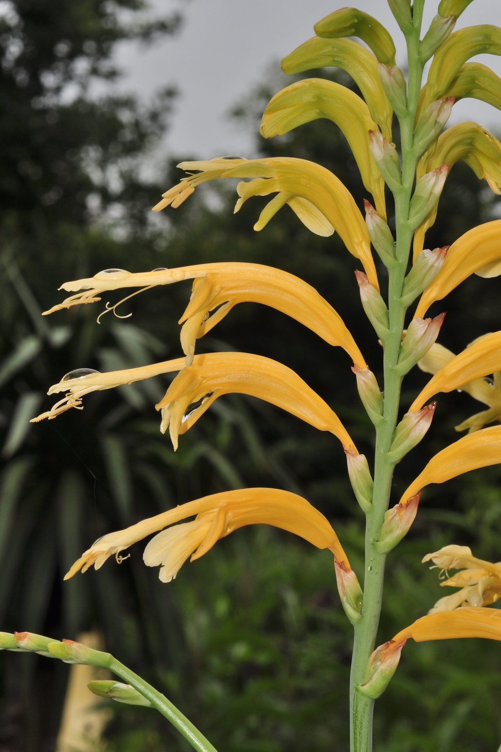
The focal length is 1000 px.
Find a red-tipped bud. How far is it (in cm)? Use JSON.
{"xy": [373, 305], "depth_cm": 16.9}
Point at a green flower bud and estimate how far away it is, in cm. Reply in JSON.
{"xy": [379, 234], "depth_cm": 17.0}
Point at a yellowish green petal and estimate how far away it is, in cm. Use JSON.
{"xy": [336, 111], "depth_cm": 18.6}
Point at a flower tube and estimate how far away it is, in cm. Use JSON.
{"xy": [226, 296], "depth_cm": 17.8}
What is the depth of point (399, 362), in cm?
16.8
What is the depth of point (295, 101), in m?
0.19
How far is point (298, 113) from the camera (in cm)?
18.9
